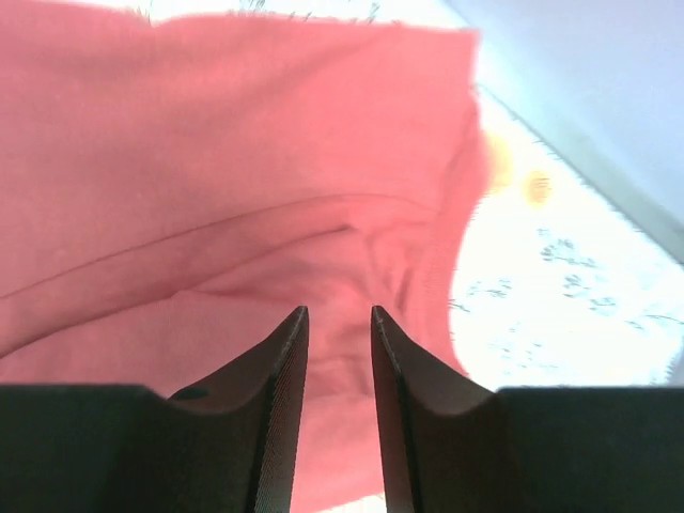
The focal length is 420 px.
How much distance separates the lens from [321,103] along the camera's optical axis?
0.675 ft

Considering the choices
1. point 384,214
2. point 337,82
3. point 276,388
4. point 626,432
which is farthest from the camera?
point 384,214

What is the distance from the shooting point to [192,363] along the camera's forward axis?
0.198m

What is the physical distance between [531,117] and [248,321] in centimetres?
20.5

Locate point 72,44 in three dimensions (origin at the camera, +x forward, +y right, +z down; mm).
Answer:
(166, -108, -87)

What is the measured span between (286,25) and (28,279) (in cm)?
15.9

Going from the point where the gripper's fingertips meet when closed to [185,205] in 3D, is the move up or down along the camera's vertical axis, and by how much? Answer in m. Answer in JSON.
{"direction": "up", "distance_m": 0.044}

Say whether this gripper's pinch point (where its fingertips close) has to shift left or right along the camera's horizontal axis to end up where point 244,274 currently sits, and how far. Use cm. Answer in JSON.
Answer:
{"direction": "left", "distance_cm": 4.7}

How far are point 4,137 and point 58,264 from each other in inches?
2.09

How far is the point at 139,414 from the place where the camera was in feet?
0.115

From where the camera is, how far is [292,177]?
0.207 meters

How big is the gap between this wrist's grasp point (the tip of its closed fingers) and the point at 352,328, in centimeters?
8.5

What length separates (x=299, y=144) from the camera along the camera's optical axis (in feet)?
0.673

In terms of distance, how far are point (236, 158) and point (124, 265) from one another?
2.73 inches

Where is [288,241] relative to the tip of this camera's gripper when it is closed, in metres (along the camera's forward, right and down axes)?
(0.062, -0.026, -0.029)

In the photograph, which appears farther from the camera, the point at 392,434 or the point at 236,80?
the point at 236,80

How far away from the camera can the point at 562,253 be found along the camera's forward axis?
28.1 centimetres

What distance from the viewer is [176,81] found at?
0.595ft

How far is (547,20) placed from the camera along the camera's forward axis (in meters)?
0.216

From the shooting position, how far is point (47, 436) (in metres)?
0.032

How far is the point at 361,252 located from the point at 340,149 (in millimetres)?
55

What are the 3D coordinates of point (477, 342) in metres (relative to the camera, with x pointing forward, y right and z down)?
(0.266, 0.086, 0.051)

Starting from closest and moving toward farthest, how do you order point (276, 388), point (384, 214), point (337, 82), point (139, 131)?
point (276, 388)
point (139, 131)
point (337, 82)
point (384, 214)

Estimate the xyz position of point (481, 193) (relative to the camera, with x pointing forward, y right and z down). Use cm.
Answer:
(24.9, 8.3, -4.0)

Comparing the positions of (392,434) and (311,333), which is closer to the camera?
(392,434)

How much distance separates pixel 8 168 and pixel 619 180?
0.350 m

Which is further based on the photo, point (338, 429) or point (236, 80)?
point (338, 429)
